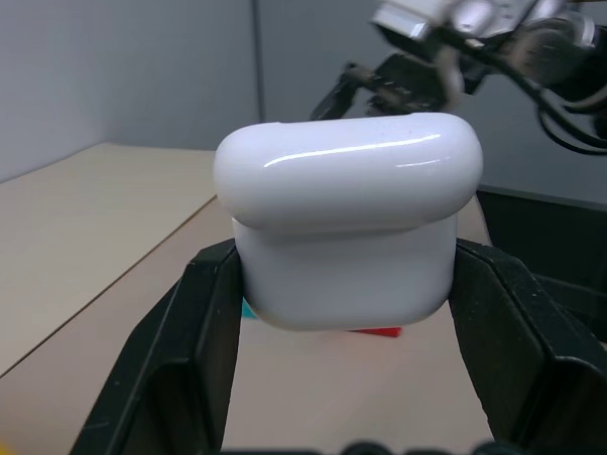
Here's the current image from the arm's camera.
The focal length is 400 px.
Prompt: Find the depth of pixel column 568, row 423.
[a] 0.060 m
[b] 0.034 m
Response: a

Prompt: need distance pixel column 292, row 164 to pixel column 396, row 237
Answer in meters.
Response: 0.027 m

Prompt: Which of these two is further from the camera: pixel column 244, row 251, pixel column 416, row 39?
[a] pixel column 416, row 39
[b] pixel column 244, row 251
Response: a

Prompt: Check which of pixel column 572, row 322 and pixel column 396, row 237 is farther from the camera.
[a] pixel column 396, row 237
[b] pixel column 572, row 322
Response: a

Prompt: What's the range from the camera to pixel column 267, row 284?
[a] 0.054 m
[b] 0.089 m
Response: b

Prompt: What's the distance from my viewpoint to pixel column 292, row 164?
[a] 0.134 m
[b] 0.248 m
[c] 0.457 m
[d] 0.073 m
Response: d

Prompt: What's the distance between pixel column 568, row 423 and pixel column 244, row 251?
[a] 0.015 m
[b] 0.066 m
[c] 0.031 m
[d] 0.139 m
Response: b

